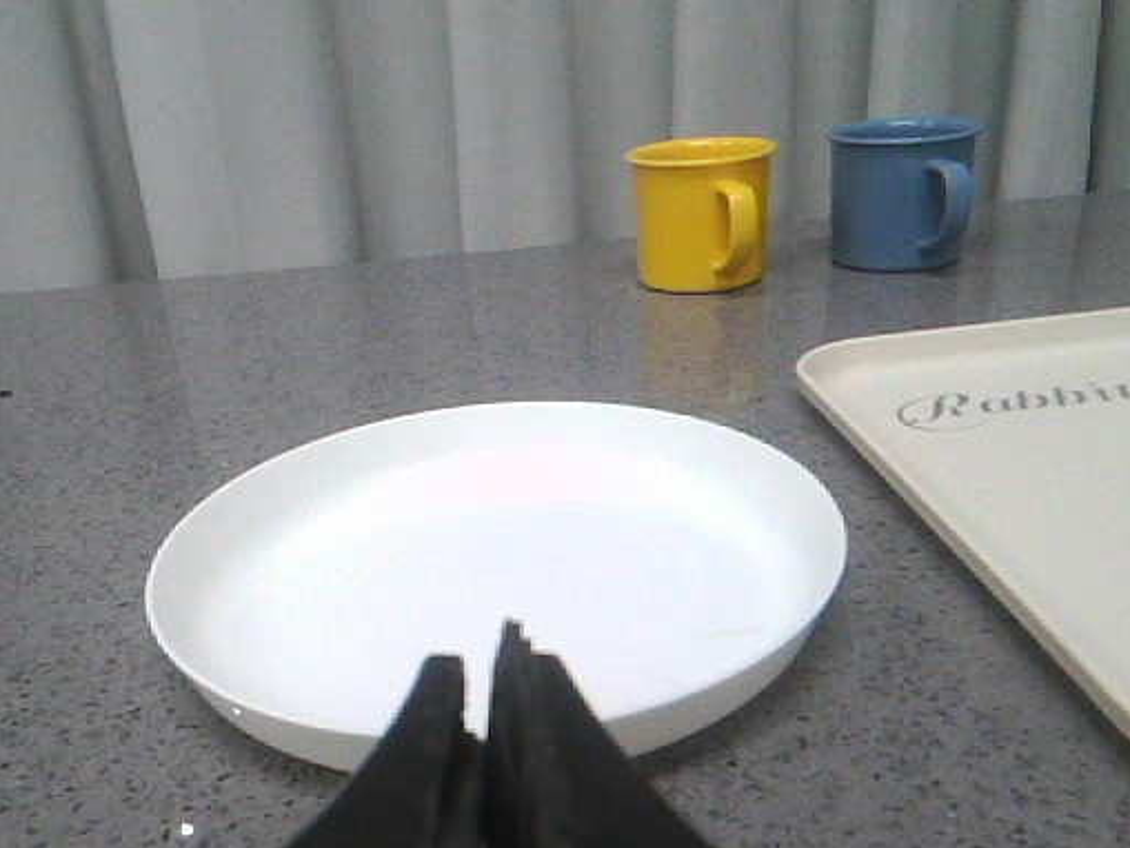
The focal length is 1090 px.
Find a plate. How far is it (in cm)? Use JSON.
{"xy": [496, 567], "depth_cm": 31.8}
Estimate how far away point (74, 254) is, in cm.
69.4
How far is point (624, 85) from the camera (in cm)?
67.8
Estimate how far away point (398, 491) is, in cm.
36.4
